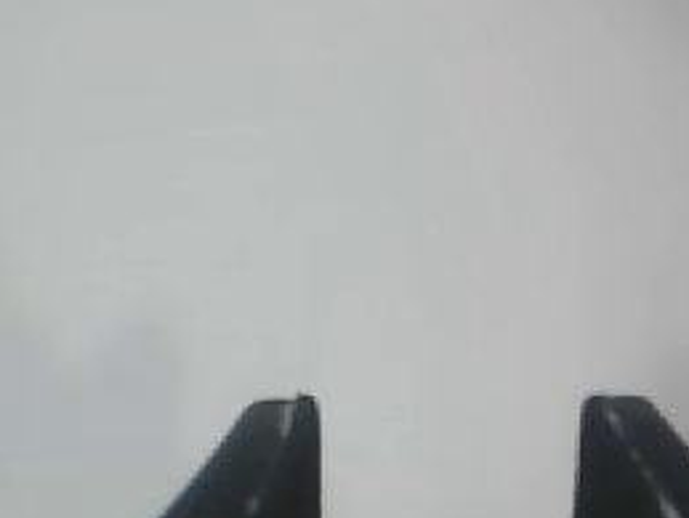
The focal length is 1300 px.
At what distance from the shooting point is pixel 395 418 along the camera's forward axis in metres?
0.380

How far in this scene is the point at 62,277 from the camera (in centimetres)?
42.0

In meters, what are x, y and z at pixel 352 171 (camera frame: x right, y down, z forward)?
(0.003, -0.029, 0.425)

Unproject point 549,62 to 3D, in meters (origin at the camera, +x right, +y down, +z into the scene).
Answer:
(0.069, -0.067, 0.436)

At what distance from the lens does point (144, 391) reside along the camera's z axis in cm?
39.6

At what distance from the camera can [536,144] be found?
0.420 meters

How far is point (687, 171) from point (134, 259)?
177 millimetres

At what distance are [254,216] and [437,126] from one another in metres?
0.067

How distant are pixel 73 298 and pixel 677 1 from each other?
22.5 cm

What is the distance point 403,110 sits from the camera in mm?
435

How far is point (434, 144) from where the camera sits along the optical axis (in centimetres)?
42.6

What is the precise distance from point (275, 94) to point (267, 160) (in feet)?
0.091

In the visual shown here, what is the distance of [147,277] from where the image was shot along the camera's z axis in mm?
416

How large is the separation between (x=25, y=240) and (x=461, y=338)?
146mm

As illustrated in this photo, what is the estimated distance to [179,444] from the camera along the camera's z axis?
0.386m

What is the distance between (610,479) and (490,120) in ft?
1.091

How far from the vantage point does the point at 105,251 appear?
422mm

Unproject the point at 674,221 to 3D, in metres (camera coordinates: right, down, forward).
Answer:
(0.102, -0.011, 0.399)
